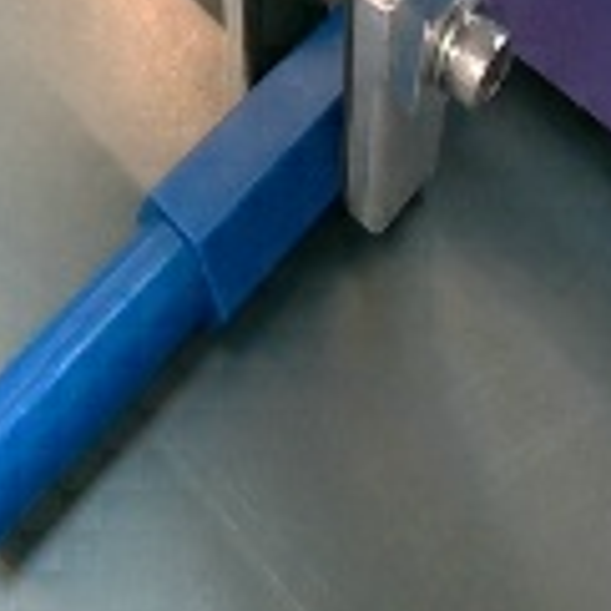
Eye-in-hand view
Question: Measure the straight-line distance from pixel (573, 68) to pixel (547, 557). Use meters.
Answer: ~0.072 meters

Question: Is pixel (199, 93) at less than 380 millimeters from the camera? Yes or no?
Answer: Yes.

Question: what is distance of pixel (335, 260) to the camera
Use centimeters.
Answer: It's 14.6 centimeters away.

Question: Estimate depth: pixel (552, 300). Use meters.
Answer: About 0.144 meters.

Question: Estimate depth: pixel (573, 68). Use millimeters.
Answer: It's 153 millimeters away.

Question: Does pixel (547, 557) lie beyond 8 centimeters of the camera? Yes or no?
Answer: Yes.

